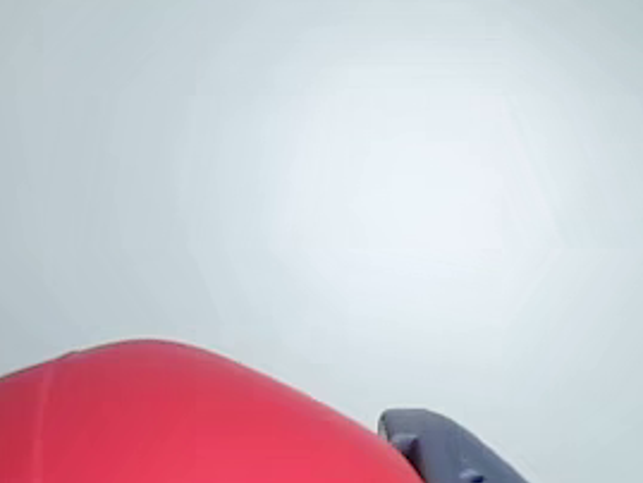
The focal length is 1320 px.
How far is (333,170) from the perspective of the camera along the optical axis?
1.006 feet

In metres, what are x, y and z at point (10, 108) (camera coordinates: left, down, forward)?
(0.074, -0.031, 0.305)

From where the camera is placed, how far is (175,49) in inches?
12.21

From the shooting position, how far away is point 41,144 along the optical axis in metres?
0.30

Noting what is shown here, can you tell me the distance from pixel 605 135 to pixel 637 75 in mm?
18

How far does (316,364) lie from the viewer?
30.1 cm

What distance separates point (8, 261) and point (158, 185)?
4.0cm

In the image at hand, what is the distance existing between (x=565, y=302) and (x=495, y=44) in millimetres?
64

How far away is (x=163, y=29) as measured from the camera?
31.1 cm

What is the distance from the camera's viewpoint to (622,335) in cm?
30.3

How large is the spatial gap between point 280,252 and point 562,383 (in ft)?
0.24

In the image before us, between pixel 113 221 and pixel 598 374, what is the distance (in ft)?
0.39

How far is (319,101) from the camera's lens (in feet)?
1.01

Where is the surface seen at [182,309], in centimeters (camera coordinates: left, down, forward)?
(3.2, 1.6, 30.2)

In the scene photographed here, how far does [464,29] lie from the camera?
0.31 m

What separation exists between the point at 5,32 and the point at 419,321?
0.12m

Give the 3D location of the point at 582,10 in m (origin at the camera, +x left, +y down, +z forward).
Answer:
(-0.064, -0.056, 0.314)

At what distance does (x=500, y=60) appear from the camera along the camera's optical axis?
1.022 feet
